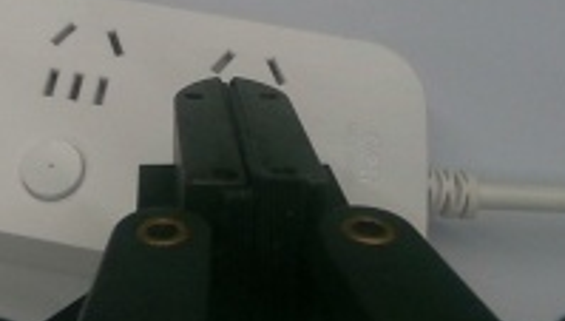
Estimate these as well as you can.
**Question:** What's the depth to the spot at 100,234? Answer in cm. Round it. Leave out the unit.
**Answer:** 13

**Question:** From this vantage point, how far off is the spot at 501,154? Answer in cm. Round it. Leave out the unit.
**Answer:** 20

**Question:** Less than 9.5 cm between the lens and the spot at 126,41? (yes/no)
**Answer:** No.

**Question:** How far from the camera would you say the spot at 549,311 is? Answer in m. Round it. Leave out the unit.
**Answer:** 0.19

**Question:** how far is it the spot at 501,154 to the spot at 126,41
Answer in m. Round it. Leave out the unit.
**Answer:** 0.12

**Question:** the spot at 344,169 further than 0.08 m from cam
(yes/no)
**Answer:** Yes.

